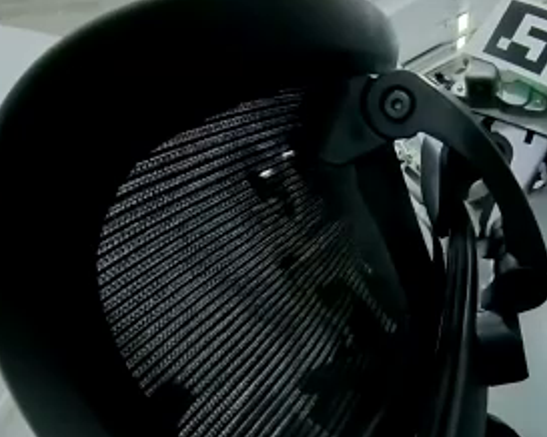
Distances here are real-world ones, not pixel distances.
I want to know how far point (541, 435) is from point (503, 37).
Answer: 48.1 inches
Point (541, 435) vs point (525, 31): how much deeper into the scene is the first?
Answer: 15.8 inches
How far off is point (503, 37) from whoever took this picture?
Answer: 7.1 inches
depth of point (525, 59)
Answer: 6.6 inches
Report the point-to-point distance between point (525, 59) and point (525, 31).
Answer: 1.2 inches
